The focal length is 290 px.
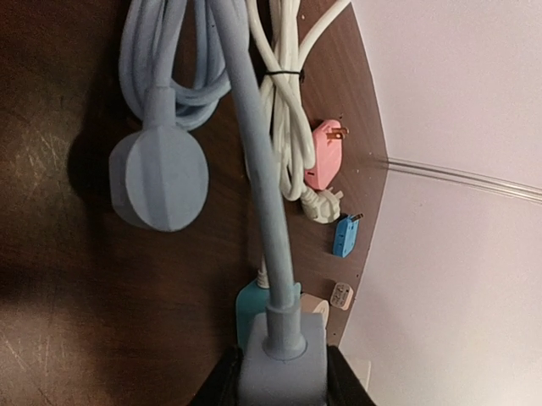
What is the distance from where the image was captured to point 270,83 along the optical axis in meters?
0.165

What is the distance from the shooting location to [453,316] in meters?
0.623

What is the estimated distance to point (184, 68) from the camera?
0.397 feet

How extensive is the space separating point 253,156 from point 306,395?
0.066 m

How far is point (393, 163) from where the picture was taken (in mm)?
784

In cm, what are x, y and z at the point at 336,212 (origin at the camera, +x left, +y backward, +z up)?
(-5.7, -27.4, -0.1)

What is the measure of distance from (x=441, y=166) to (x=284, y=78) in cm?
71.5

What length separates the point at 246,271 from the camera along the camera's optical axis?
0.692 feet

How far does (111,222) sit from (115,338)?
0.059 meters

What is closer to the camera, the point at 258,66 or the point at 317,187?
the point at 258,66

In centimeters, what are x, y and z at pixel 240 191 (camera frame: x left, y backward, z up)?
(2.5, -18.4, 1.3)

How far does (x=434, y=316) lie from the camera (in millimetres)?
644

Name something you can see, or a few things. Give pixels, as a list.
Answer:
- blue cord [257, 168]

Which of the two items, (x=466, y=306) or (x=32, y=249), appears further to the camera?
(x=466, y=306)

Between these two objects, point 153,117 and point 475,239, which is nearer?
point 153,117

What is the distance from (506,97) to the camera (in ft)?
1.190

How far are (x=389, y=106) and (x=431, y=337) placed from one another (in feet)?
1.923

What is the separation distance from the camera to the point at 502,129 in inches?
17.57
